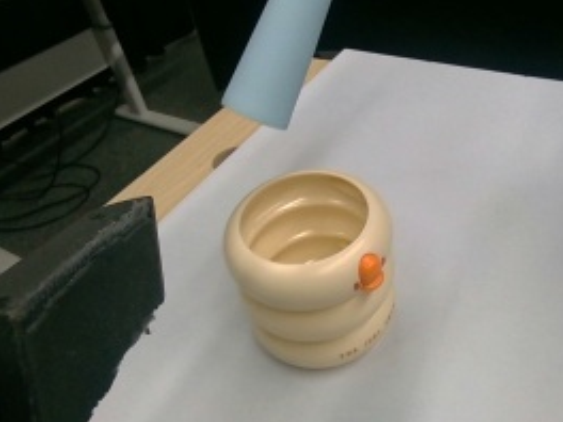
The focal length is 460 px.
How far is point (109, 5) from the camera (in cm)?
185.3
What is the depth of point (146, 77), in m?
2.227
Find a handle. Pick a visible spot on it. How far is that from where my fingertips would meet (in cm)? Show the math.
Where the fingertips would meet: at (384, 213), depth ≈ 11.4 cm
Handle: at (286, 24), depth ≈ 19.0 cm
Ahead = object depth - fingertip depth = 19.0 - 11.4 = 7.6 cm
Right of the fingertips ≈ -3.4 cm
Down from the fingertips ≈ -7.3 cm
Total distance = sqrt(ahead^2 + right^2 + down^2) = sqrt(7.6^2 + (-3.4)^2 + (-7.3)^2) = 11.1 cm
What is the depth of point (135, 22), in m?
2.050
